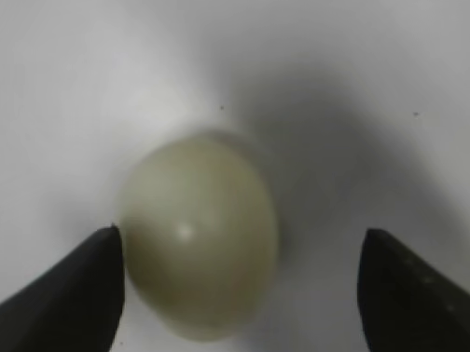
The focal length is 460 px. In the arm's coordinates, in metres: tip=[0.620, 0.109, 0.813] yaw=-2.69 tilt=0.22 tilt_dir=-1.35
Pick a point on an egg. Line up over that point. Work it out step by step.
Egg: at (199, 236)
Going straight down, the gripper lands at: (238, 251)
Error right in the image ≈ -0.011 m
Error up in the image ≈ 0.004 m
Image right, in the arm's axes = (cos(yaw), sin(yaw)) = (cos(-2.69), sin(-2.69)) = (-0.900, -0.436)
Image up, in the arm's axes = (-sin(yaw), cos(yaw)) = (0.436, -0.900)
Move = error right × image right + error up × image up = -0.011 × (-0.900, -0.436) + 0.004 × (0.436, -0.900) = (0.012, 0.001) m
New position = tip + move = (0.620, 0.109) + (0.012, 0.001) = (0.632, 0.110) m
Distance to move = √(0.012² + 0.001²) = 0.012 m
Lined up to begin with (within 0.02 m)? 0.012 < 0.02, so yes
